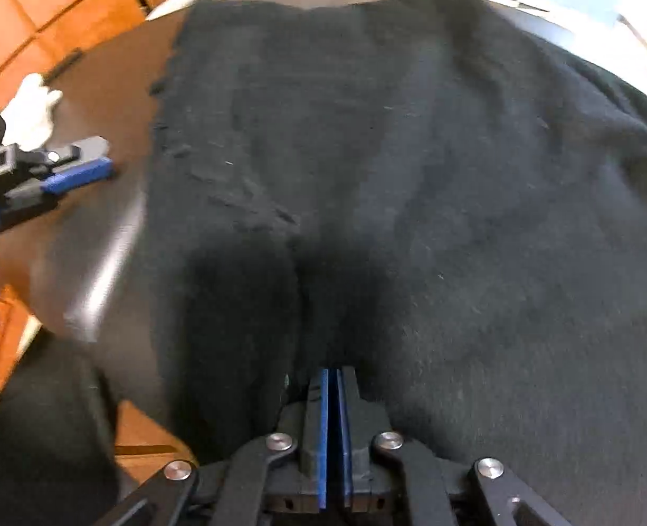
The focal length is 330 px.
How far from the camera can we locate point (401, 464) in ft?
0.22

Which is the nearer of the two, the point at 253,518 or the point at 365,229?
the point at 253,518

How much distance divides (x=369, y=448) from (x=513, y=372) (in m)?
0.08

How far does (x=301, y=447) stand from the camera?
75 millimetres

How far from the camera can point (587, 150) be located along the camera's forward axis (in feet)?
0.51

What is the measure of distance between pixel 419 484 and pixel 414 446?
0.01 metres

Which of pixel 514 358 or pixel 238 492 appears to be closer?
pixel 238 492

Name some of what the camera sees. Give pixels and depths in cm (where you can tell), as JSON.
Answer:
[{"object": "orange wooden wall", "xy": [36, 0]}, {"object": "black fleece garment", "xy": [431, 211], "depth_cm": 15.2}, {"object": "dark table", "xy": [104, 216]}]

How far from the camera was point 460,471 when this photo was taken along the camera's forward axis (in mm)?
65

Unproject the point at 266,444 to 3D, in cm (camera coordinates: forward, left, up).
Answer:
(7.4, 1.5, -4.7)

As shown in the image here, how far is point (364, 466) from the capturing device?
69 millimetres

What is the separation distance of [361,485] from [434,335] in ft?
0.26

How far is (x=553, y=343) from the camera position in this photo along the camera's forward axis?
12.0 centimetres

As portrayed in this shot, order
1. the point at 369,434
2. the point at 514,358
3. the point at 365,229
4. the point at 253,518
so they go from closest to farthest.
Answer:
the point at 253,518, the point at 369,434, the point at 514,358, the point at 365,229

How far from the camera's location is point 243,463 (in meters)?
0.07

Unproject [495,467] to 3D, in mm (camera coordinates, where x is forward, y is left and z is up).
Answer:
(61, -44, -50)

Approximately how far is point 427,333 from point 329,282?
48mm

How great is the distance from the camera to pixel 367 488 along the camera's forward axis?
62 millimetres
